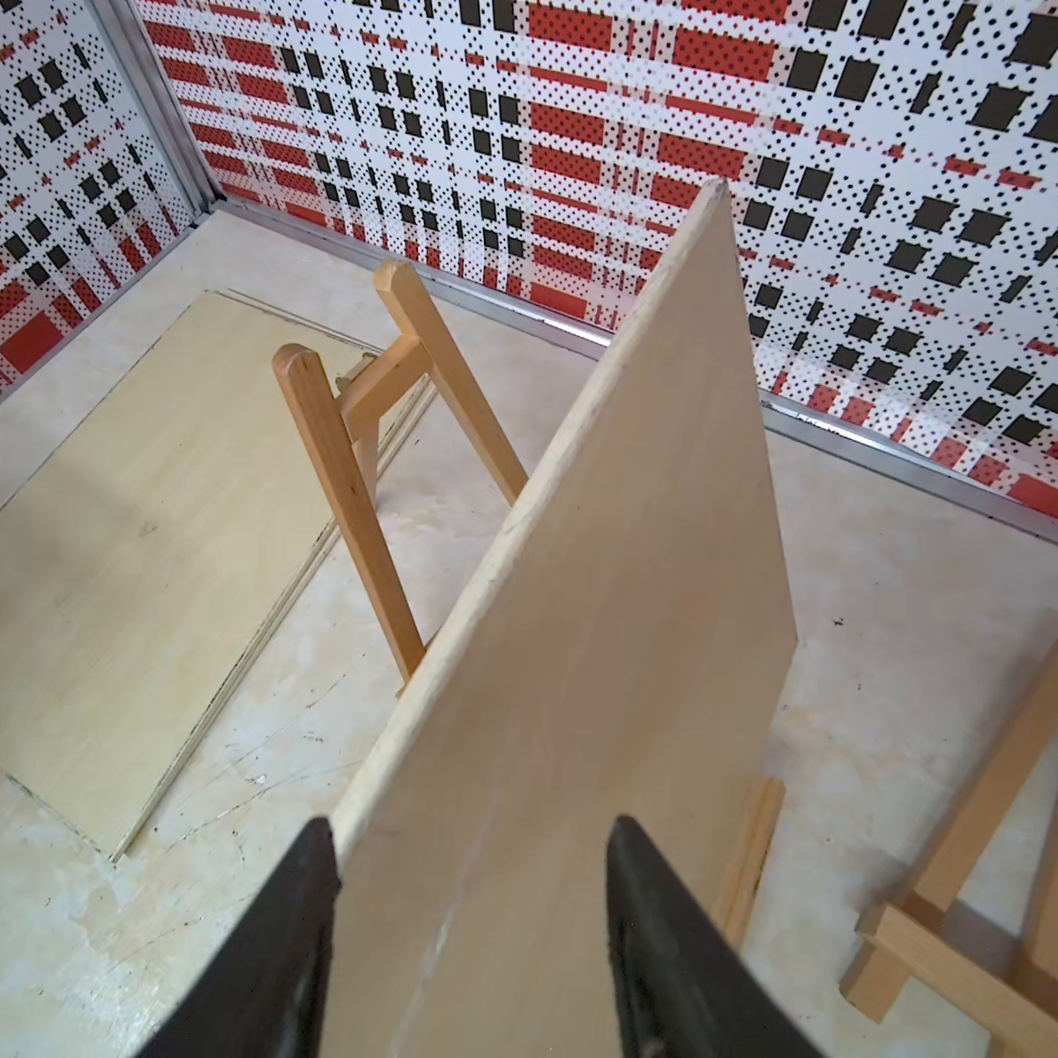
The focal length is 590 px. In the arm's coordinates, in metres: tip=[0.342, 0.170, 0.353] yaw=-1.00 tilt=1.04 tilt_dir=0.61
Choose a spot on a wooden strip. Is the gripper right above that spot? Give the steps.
Wooden strip: at (962, 982)
Going straight down, the gripper lands at: (480, 885)
Error right in the image ~ 0.245 m
Error up in the image ~ -0.030 m
Image right, in the arm's axes = (cos(yaw), sin(yaw)) = (cos(-1.00), sin(-1.00)) = (0.540, -0.841)
Image up, in the arm's axes = (-sin(yaw), cos(yaw)) = (0.841, 0.540)
Move = error right * image right + error up * image up = 0.245 * (0.540, -0.841) + (-0.030) * (0.841, 0.540) = (0.107, -0.222) m
Goal = tip + move = (0.342, 0.170) + (0.107, -0.222) = (0.449, -0.052) m
Length of the move = sqrt(0.107**2 + (-0.222)**2) = 0.246 m
Lined up (within 0.02 m)? 0.246 >= 0.02, so no
